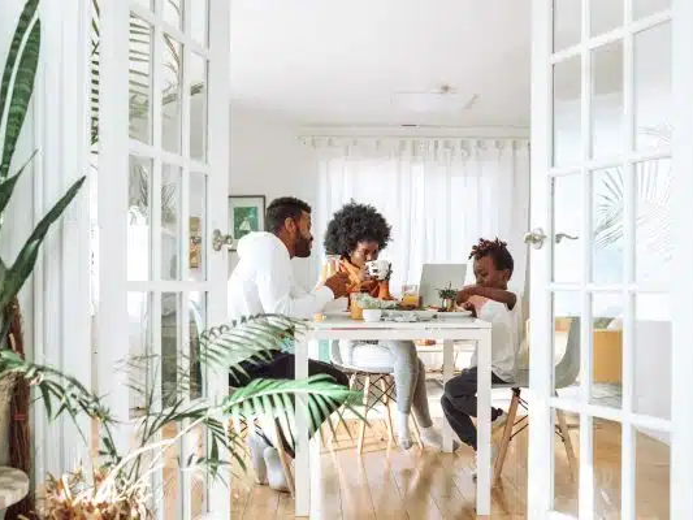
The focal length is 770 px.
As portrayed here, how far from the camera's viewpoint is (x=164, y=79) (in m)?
2.04

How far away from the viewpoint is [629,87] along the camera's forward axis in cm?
207

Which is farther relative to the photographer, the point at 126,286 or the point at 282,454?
the point at 282,454

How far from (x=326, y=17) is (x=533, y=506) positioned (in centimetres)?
302

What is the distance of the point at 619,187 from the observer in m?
2.10

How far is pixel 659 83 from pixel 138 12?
133 cm

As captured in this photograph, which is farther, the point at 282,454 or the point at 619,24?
the point at 282,454

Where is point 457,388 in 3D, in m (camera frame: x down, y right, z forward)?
(0.61, 0.52, 3.65)

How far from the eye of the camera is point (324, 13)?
14.1 ft

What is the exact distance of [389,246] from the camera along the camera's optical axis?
715cm

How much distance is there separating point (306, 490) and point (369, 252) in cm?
146

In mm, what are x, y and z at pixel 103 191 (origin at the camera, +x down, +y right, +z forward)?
(-154, -549, 1751)

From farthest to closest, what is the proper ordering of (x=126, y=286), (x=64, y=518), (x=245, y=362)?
(x=245, y=362) → (x=126, y=286) → (x=64, y=518)

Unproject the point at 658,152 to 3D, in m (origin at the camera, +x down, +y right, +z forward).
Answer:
(-0.27, 0.80, 1.96)

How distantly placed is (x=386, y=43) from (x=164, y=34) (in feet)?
9.89

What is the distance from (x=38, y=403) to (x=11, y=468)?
0.14 m

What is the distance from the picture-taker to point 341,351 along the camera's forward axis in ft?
13.5

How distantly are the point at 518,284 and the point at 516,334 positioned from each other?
11.4 ft

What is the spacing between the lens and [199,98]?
2246 mm

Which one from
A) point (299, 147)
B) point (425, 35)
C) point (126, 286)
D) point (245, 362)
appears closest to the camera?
point (126, 286)

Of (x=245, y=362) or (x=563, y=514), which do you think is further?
(x=245, y=362)

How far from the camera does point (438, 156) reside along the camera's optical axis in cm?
723

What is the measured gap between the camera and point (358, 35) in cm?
469
